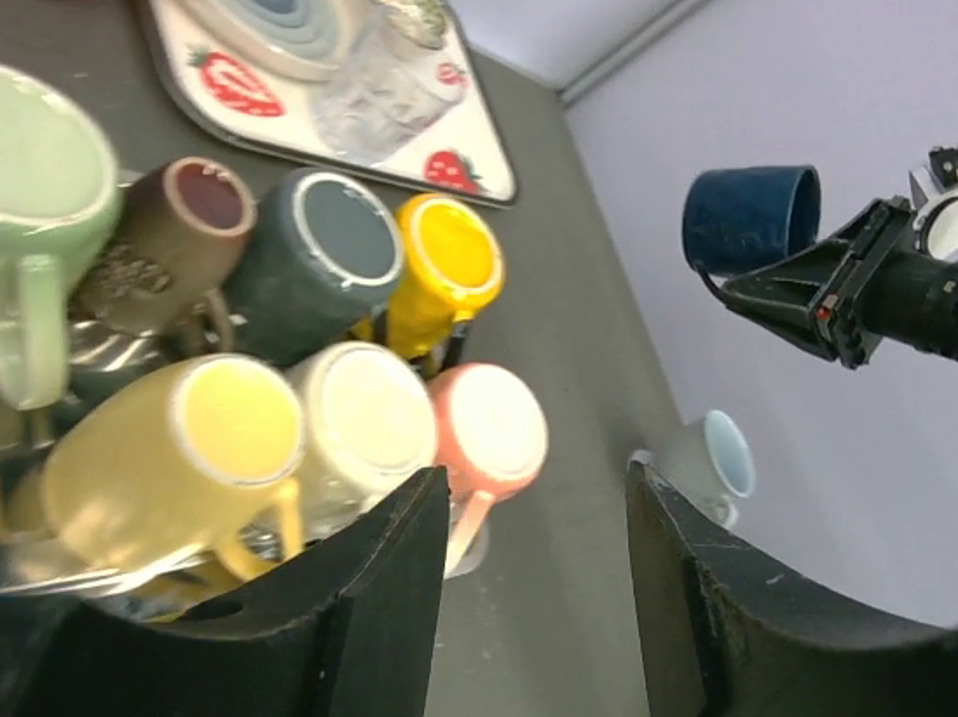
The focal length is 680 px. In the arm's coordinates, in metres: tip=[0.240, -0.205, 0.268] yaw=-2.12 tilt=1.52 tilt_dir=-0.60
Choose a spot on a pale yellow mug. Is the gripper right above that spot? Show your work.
Pale yellow mug: pixel (159, 480)
Going straight down, the gripper lands at: (107, 673)
Error right in the picture ≈ -0.030 m (measured in the arm's xy plane; from this camera angle, the point appears right of the landing spot)
Error up in the picture ≈ 0.049 m
Picture right, in the arm's axes = (cos(yaw), sin(yaw)) = (cos(-2.12), sin(-2.12)) = (-0.522, -0.853)
Picture up, in the arm's axes = (-sin(yaw), cos(yaw)) = (0.853, -0.522)
Move = error right * picture right + error up * picture up = -0.030 * (-0.522, -0.853) + 0.049 * (0.853, -0.522) = (0.057, 0.000) m
Goal = tip + move = (0.240, -0.205) + (0.057, 0.000) = (0.297, -0.205) m
Distance to move = sqrt(0.057^2 + 0.000^2) = 0.057 m
Lined up (within 0.02 m)? 0.057 >= 0.02, so no
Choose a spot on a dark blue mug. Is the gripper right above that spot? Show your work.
Dark blue mug: pixel (752, 217)
Going straight down, the gripper lands at: (107, 673)
Error right in the picture ≈ 0.246 m
Error up in the picture ≈ 0.324 m
Picture right, in the arm's axes = (cos(yaw), sin(yaw)) = (cos(-2.12), sin(-2.12)) = (-0.522, -0.853)
Picture up, in the arm's axes = (-sin(yaw), cos(yaw)) = (0.853, -0.522)
Move = error right * picture right + error up * picture up = 0.246 * (-0.522, -0.853) + 0.324 * (0.853, -0.522) = (0.148, -0.379) m
Goal = tip + move = (0.240, -0.205) + (0.148, -0.379) = (0.388, -0.584) m
Distance to move = sqrt(0.148^2 + (-0.379)^2) = 0.407 m
Lined up (within 0.02 m)? 0.407 >= 0.02, so no
